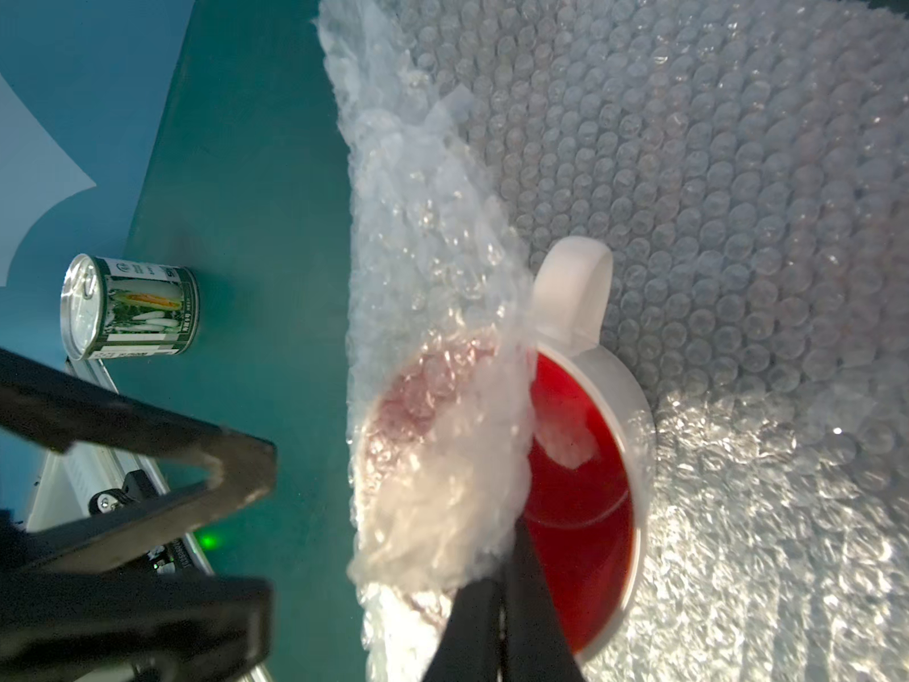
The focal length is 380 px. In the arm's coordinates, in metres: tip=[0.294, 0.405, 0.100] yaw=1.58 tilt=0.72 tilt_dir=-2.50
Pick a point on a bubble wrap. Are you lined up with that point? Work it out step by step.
Bubble wrap: pixel (792, 152)
Going straight down, the gripper lands at: (579, 467)
Offset right in the image ≈ 0.080 m
Offset up in the image ≈ 0.113 m
Image right, in the arm's axes = (cos(yaw), sin(yaw)) = (cos(1.58), sin(1.58)) = (-0.009, 1.000)
Image up, in the arm's axes = (-sin(yaw), cos(yaw)) = (-1.000, -0.009)
Move = offset right × image right + offset up × image up = 0.080 × (-0.009, 1.000) + 0.113 × (-1.000, -0.009) = (-0.114, 0.079) m
New position = tip + move = (0.294, 0.405) + (-0.114, 0.079) = (0.180, 0.484) m
Length of the move = √((-0.114)² + 0.079²) = 0.139 m
Lined up (within 0.02 m)? 0.139 ≥ 0.02, so no
